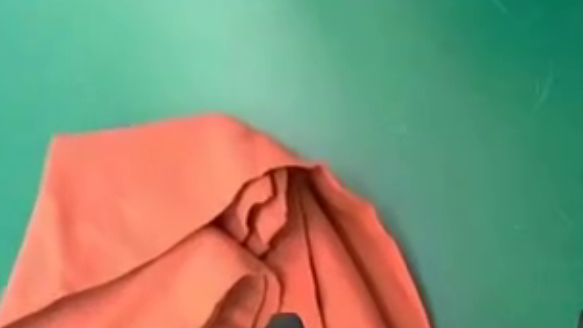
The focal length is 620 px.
Tell me the distance from the viewpoint to the surface at (317, 259). Measure in m. Tell me briefly.
Answer: 0.248 m or so.
Camera distance of the surface at (131, 70) in m? Tell me briefly.
Answer: 0.323 m from the camera.
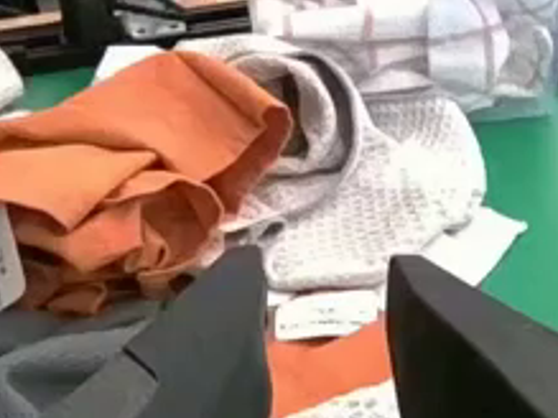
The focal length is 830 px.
Tell me the distance from the viewpoint to the surface at (340, 144). Measure in m. Tell me briefly.
Answer: 0.488 m or so.
Camera distance of the surface at (154, 337) in m? Tell me briefly.
Answer: 0.079 m from the camera.
